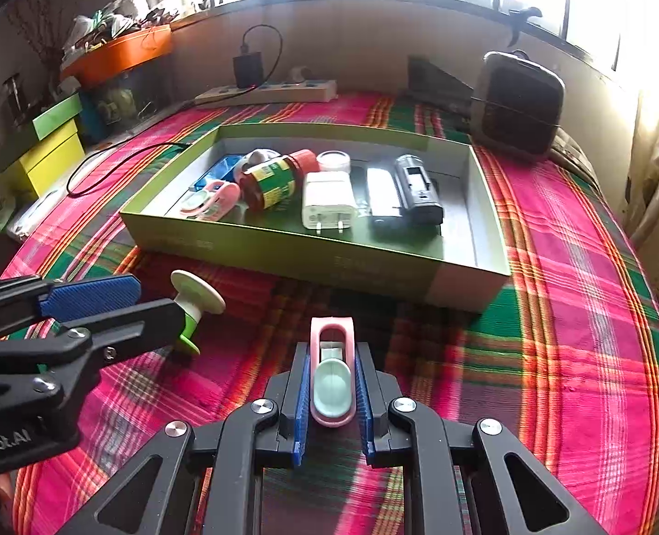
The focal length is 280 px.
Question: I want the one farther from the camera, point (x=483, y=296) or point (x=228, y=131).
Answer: Point (x=228, y=131)

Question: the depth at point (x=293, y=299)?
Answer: 6.0 inches

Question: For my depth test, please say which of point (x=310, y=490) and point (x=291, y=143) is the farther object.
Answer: Point (x=291, y=143)

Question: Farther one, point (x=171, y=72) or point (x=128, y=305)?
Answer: Point (x=171, y=72)

